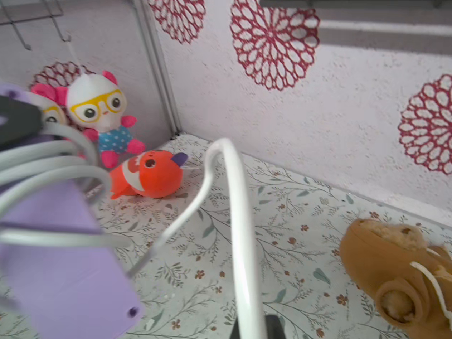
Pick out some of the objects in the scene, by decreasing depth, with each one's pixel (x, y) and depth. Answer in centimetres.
- white plush toy: [96, 102], 53.1 cm
- orange fish plush toy: [154, 174], 50.0 cm

